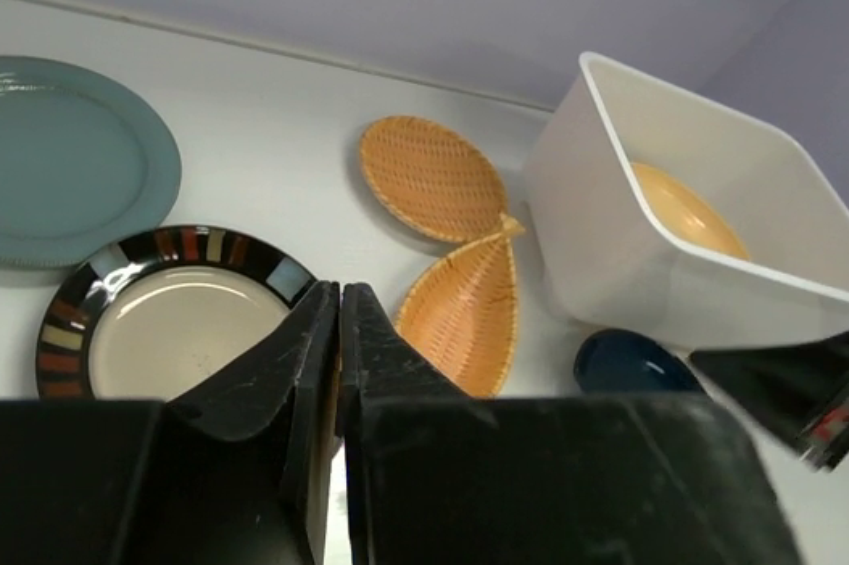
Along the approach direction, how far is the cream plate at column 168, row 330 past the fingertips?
Close to 14.3 centimetres.
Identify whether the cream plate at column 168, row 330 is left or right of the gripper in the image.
Left, I think.
